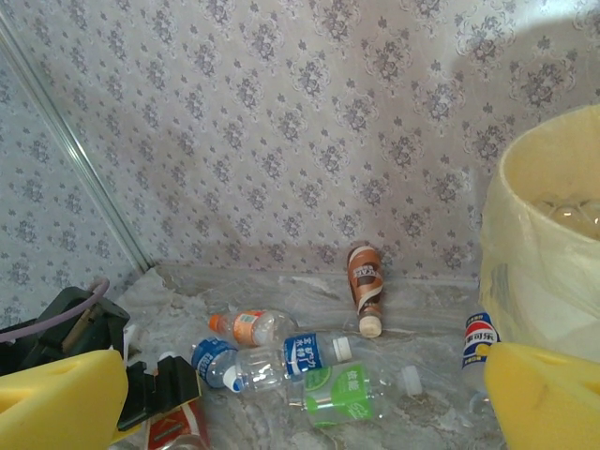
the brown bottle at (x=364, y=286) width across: 2 in
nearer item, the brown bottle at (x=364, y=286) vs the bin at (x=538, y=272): the bin
